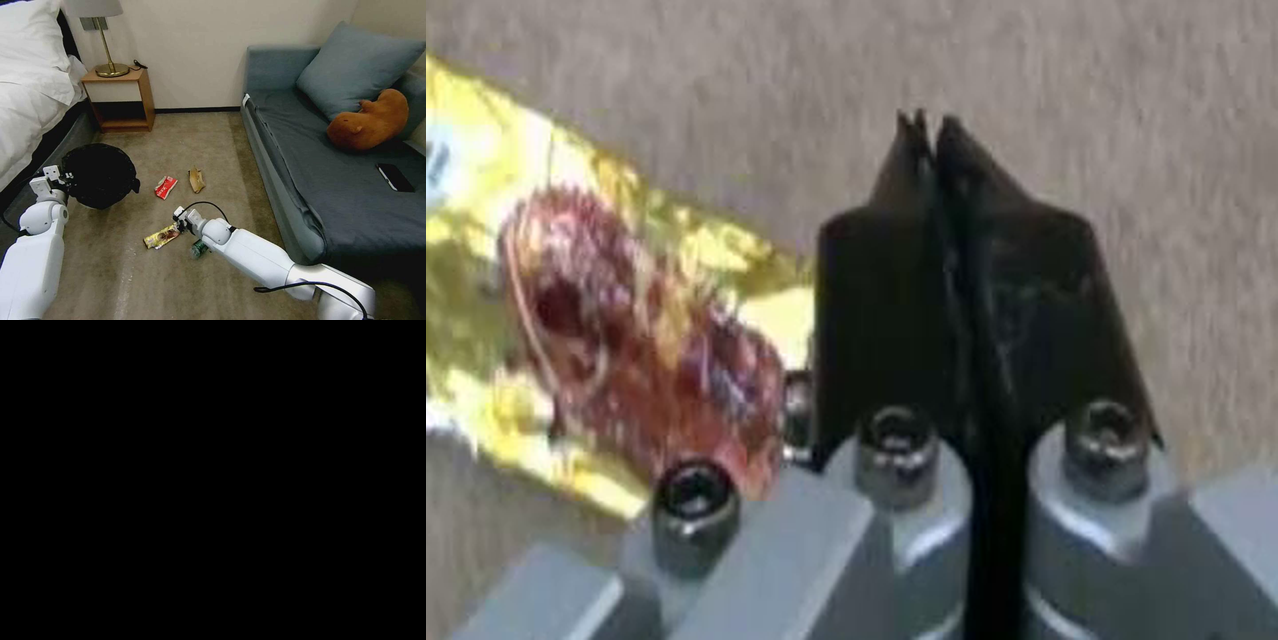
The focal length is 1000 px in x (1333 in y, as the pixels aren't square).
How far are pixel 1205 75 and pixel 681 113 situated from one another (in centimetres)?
18.6

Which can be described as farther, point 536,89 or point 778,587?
point 536,89

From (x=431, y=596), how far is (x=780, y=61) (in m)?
0.157

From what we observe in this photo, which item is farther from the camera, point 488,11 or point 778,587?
point 488,11

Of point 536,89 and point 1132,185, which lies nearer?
point 536,89

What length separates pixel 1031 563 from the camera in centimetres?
9.8

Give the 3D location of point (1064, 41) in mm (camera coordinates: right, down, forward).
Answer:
(75, -74, 347)

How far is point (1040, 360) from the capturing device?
0.108 metres

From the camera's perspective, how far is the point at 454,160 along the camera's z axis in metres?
0.276

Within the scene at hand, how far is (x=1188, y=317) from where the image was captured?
0.318 metres

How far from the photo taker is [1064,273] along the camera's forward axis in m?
0.118

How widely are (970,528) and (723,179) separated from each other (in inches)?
8.41

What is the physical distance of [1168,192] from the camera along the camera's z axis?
333 mm

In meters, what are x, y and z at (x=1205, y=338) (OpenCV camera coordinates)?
(0.112, 0.004, 0.317)

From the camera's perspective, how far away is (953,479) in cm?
9.7

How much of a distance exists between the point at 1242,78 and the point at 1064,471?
29.6cm

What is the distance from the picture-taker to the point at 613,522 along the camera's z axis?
0.265 m

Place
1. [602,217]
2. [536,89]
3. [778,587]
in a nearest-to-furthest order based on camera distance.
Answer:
[778,587], [602,217], [536,89]

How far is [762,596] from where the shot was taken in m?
0.077

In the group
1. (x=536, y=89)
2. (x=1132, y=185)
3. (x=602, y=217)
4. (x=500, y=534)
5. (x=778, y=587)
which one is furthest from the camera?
(x=1132, y=185)

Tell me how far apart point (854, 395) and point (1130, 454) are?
0.028 meters

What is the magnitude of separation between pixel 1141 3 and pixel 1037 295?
0.273 m

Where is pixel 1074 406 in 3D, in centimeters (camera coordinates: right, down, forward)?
(2.3, 0.6, 10.4)
